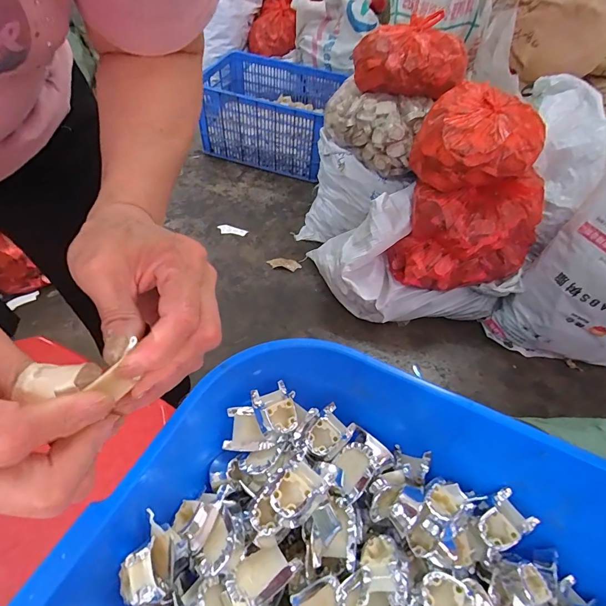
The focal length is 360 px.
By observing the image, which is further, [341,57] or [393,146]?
[341,57]

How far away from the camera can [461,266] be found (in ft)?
3.321

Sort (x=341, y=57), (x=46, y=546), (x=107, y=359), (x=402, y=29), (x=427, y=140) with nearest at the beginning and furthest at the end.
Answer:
(x=107, y=359) → (x=46, y=546) → (x=427, y=140) → (x=402, y=29) → (x=341, y=57)

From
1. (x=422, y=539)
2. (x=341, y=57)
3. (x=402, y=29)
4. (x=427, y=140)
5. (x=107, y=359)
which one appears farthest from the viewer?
(x=341, y=57)

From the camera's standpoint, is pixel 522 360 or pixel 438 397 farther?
pixel 522 360

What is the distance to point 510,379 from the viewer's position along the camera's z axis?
3.555 ft

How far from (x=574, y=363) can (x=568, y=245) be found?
1.225ft

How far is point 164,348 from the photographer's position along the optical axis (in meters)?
0.167

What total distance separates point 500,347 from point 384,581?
994mm

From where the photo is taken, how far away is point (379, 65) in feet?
3.252

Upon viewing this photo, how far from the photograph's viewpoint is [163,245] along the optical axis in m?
0.190

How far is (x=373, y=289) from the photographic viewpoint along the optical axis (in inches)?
41.71

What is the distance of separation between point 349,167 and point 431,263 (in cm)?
40.5

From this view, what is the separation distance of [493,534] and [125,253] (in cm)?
39.1

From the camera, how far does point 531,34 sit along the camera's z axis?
4.459ft

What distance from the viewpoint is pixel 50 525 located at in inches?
14.86

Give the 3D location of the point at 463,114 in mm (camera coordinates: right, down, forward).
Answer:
(385, -455, 869)

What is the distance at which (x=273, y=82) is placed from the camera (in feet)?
5.998

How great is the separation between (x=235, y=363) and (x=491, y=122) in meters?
0.845

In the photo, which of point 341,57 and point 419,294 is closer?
point 419,294

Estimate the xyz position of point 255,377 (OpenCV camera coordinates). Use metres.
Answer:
(-0.048, 0.075, 0.366)

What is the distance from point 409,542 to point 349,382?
15.1cm

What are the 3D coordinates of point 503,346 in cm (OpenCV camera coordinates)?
(62.4, 13.4, 112.3)
